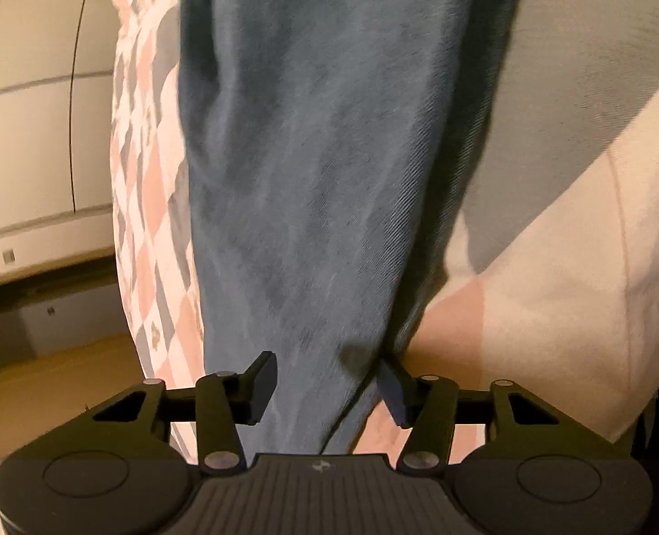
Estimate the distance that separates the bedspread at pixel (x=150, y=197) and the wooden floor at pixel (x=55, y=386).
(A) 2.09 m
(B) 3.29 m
A
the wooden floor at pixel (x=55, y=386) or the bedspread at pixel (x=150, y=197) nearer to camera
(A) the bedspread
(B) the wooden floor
A
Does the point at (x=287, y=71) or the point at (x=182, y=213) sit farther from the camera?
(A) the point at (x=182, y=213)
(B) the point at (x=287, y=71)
A
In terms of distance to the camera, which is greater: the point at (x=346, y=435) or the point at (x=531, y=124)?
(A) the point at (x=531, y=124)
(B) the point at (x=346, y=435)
B
